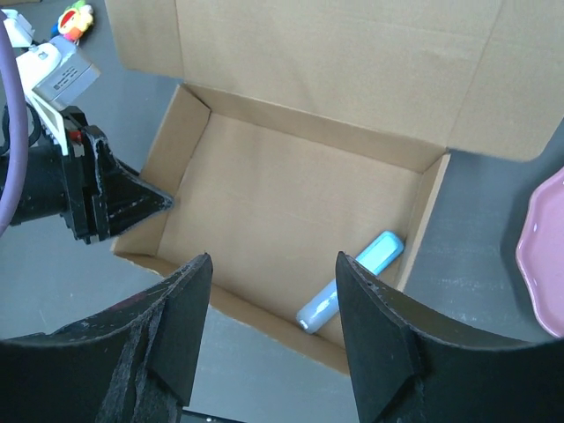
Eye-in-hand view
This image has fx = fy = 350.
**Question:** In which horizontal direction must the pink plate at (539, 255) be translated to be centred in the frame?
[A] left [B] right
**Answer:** A

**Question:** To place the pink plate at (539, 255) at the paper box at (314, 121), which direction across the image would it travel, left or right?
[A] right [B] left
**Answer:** B

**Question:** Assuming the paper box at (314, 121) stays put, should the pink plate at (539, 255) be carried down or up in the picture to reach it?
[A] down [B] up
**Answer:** B

